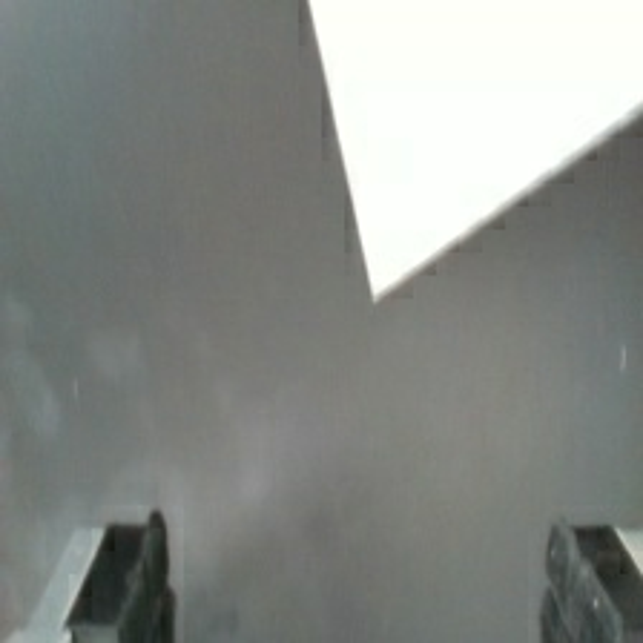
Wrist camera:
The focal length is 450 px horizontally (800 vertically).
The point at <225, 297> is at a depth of 5.6 inches.
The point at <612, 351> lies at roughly 5.6 inches from the camera.
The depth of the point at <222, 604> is 6.7 inches.
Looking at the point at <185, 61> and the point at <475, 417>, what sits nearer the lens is the point at <185, 61>.
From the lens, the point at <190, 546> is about 6.5 inches away.
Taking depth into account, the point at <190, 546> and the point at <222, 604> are 0.7 inches apart.
